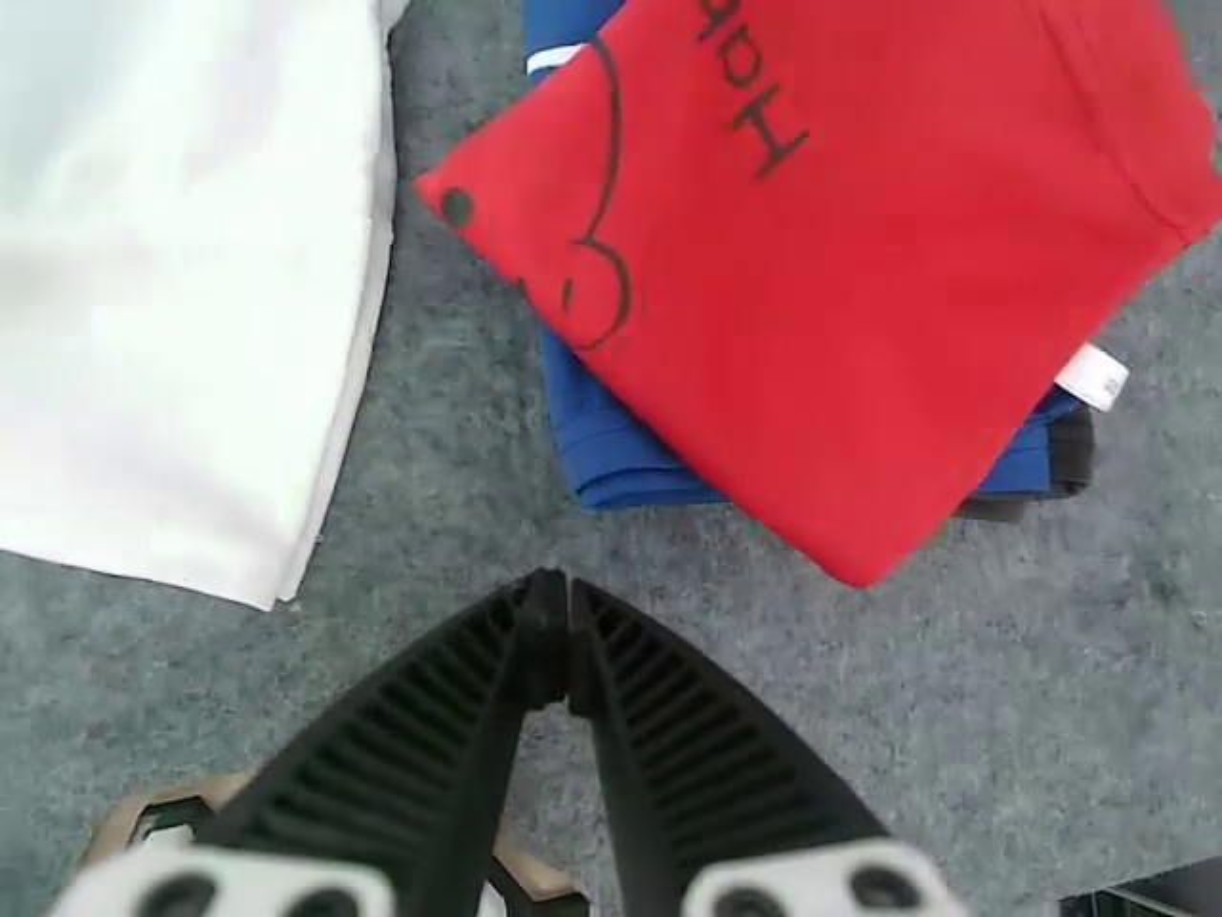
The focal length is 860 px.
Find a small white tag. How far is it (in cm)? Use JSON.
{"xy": [1093, 375], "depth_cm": 22.2}
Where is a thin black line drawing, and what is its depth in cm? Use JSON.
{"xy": [617, 130], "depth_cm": 19.9}
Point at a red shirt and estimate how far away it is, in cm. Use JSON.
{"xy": [898, 325], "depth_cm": 21.3}
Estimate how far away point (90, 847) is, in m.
0.224
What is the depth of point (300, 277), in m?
0.229
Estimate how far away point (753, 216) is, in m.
0.213
